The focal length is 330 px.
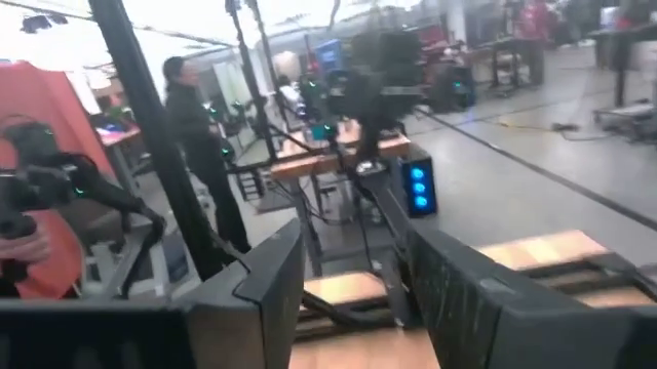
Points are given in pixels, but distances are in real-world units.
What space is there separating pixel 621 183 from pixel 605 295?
2384 millimetres

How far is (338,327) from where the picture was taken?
2.081 ft

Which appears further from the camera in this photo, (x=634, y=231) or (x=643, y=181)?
(x=643, y=181)

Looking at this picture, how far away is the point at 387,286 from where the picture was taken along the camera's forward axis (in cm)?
67.6

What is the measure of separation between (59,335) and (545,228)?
8.402 feet

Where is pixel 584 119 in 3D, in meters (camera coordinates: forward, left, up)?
(3.377, -2.644, 0.663)

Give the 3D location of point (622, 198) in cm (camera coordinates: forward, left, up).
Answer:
(217.0, -195.1, -9.7)

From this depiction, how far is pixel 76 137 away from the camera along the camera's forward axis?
101.94 inches

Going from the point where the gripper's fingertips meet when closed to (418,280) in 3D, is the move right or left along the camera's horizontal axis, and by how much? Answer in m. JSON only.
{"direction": "right", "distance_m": 0.017}

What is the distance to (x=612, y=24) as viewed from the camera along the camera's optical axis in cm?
286.9

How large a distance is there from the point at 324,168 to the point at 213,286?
5.757 feet

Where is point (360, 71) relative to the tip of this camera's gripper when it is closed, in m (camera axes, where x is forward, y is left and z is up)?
(0.295, -0.030, 0.156)

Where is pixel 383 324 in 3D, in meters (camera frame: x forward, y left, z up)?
(0.624, -0.105, -0.266)

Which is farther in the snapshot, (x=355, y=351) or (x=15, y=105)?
(x=15, y=105)

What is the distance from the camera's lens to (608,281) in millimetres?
581

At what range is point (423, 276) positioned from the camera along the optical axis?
97 mm

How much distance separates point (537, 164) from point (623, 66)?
155.2cm

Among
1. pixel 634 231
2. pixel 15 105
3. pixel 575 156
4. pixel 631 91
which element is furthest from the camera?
pixel 631 91

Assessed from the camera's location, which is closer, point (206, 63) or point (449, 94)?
point (449, 94)

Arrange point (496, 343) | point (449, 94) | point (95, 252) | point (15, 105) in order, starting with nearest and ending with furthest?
point (496, 343)
point (449, 94)
point (95, 252)
point (15, 105)

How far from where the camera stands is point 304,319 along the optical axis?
26.26 inches

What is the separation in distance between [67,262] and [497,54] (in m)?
5.065

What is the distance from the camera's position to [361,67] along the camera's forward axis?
15.96 inches

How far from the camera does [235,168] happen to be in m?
2.030

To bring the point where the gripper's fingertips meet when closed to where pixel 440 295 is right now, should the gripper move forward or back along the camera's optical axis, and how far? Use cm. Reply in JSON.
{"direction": "back", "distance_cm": 2.4}

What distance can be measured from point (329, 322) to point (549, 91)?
474.7cm

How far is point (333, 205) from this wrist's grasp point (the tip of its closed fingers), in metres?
3.001
